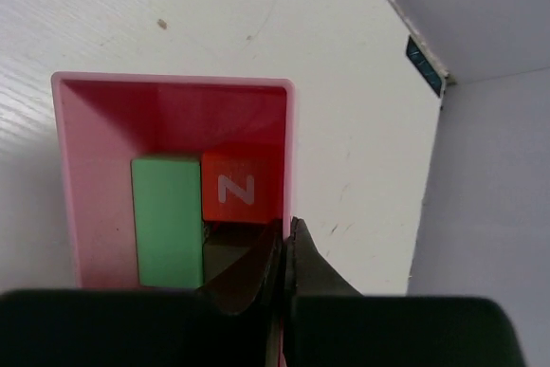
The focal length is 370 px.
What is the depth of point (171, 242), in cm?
15.7
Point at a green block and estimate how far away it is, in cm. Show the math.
Position in the image: (167, 200)
Edge pixels: (136, 223), (201, 220)
Apparent span = √((201 - 136)² + (223 - 220)²) = 65 px
Actual span ≈ 2.8 cm
Depth = focal length · actual span / apparent span = 370 · 2.8 / 65 = 15.9 cm
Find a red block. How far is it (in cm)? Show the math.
Position in the image: (241, 174)
Edge pixels: (242, 144), (242, 222)
Apparent span = 222 - 144 = 78 px
Actual span ≈ 3.5 cm
Depth = focal length · actual span / apparent span = 370 · 3.5 / 78 = 16.6 cm
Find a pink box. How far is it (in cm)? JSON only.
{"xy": [117, 119], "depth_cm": 14.3}
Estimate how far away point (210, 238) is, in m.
0.163
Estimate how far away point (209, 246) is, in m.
0.159
